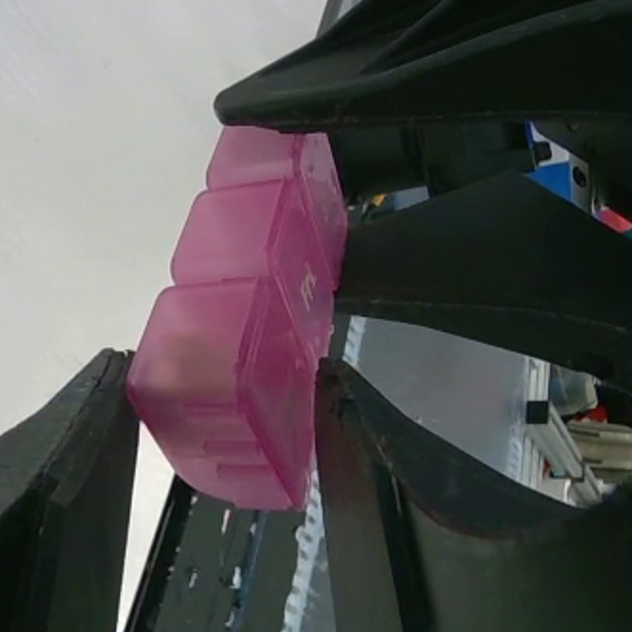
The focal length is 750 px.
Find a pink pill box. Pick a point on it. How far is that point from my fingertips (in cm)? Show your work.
Where the fingertips would meet: pixel (223, 367), depth ≈ 14.9 cm
Pink pill box: pixel (231, 346), depth ≈ 12.0 cm
Forward = object depth − fingertip depth = 12.0 − 14.9 = -2.9 cm
Right of the fingertips ≈ 0.2 cm
Down from the fingertips ≈ -0.7 cm
Straight-line distance = √(forward² + right² + down²) = √((-2.9)² + 0.2² + (-0.7)²) = 3.0 cm
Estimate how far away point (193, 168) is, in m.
0.427
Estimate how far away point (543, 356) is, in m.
0.161
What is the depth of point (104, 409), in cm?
10.9
